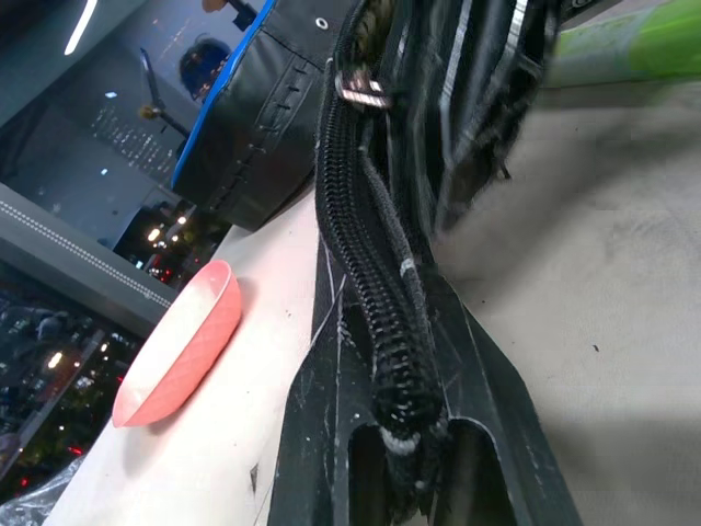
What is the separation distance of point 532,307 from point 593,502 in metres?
0.053

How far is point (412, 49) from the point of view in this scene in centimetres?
8.7

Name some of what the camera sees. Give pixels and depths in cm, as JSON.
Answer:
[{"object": "grid pouch", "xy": [372, 264], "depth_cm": 7.3}]

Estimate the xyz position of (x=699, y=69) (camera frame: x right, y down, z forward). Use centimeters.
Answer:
(10.4, -5.8, 12.7)

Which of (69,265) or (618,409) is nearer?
(618,409)

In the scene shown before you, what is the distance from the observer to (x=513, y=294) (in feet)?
0.424

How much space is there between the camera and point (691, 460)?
7.3 centimetres

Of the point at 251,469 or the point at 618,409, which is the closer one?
the point at 618,409

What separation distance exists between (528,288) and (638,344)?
0.121ft

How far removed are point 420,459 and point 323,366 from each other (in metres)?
0.020

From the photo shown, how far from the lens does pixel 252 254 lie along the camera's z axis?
460 millimetres

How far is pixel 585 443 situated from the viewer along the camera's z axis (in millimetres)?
87

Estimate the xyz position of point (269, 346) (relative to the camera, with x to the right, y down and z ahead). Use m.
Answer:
(-0.049, 0.052, 0.270)

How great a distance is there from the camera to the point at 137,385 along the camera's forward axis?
37.5 cm

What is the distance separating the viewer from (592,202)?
0.420ft

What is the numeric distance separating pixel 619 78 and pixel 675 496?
0.459 feet

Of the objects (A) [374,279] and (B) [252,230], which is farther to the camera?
(B) [252,230]

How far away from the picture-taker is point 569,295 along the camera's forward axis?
114 millimetres
